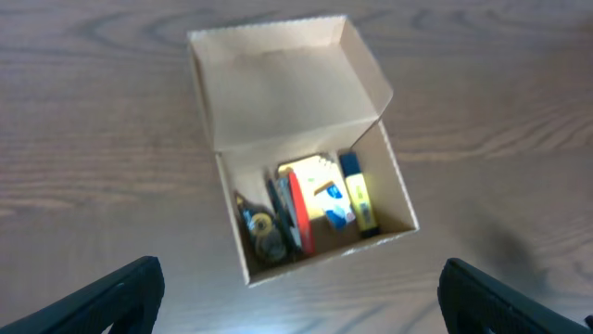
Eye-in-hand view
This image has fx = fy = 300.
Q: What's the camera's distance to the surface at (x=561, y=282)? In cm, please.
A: Approximately 44.2 centimeters
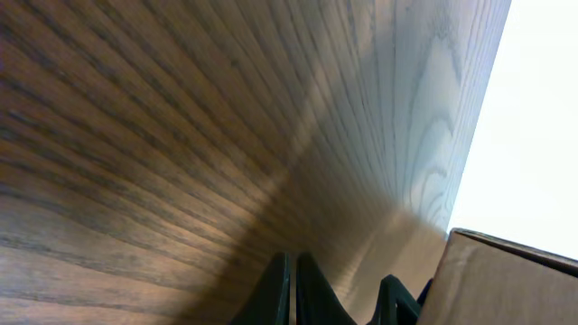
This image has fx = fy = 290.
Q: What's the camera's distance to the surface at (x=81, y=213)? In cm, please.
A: Approximately 7.7 centimeters
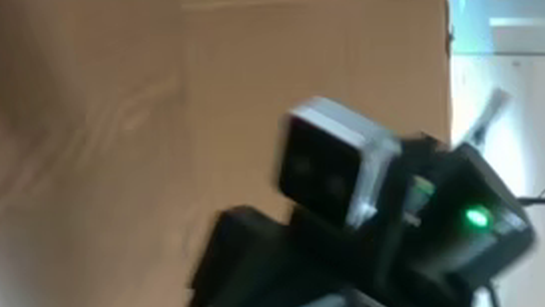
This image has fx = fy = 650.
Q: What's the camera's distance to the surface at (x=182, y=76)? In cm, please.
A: Approximately 95.0 centimeters
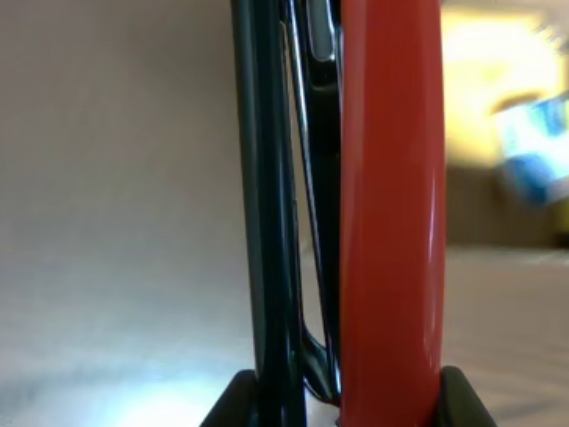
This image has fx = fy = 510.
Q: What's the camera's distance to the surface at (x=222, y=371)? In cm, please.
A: Approximately 25.1 centimeters
